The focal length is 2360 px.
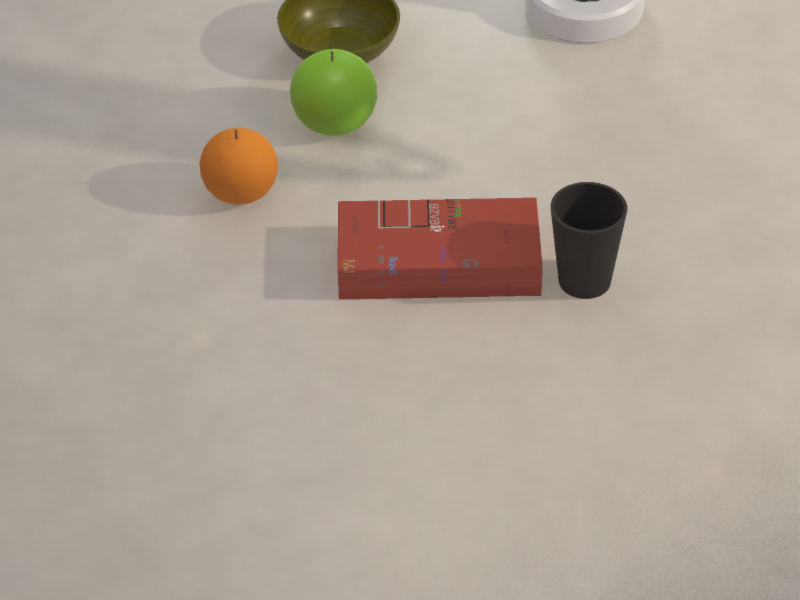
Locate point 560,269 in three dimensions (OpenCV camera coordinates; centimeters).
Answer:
(14.1, -2.7, 206.3)

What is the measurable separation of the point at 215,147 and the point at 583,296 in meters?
0.361

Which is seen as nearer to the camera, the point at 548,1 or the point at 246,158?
the point at 246,158

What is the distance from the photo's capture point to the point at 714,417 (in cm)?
196.8

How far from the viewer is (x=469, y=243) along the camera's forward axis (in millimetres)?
2073

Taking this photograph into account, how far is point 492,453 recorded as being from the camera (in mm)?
1942

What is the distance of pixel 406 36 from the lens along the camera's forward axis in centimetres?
234.9

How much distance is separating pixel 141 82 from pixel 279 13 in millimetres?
151

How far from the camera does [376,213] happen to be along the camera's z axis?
6.901ft

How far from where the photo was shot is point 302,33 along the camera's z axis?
7.674ft

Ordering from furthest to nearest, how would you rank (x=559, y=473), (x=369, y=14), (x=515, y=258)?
(x=369, y=14)
(x=515, y=258)
(x=559, y=473)

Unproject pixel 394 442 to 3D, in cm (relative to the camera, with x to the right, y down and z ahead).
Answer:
(-0.5, 11.8, 195.3)

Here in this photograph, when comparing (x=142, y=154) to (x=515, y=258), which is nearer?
(x=515, y=258)

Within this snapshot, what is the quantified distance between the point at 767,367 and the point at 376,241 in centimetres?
35.8

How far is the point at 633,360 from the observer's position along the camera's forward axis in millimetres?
2018

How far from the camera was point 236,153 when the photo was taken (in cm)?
212.5

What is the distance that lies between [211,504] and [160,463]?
0.064 m
